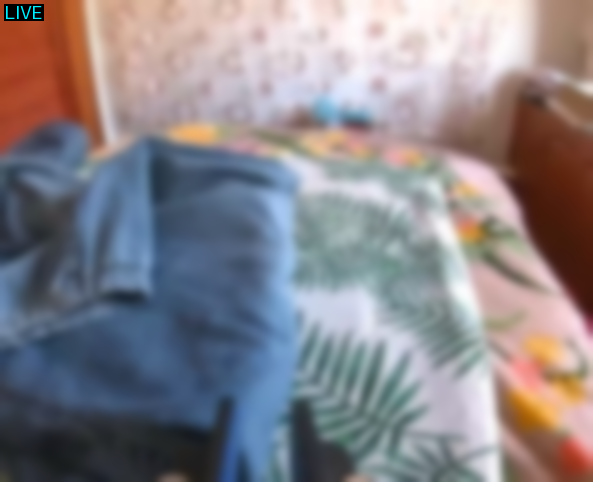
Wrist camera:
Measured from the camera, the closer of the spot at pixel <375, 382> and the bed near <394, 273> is the spot at pixel <375, 382>.
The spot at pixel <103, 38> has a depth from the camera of 1.92 m.
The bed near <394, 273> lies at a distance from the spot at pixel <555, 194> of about 1.56 m.
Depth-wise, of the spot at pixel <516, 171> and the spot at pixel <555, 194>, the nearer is the spot at pixel <555, 194>.
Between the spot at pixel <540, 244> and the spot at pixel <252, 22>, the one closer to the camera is the spot at pixel <540, 244>.
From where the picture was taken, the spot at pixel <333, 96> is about 2.01 m away.
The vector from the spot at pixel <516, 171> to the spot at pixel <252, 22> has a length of 1.53 m.
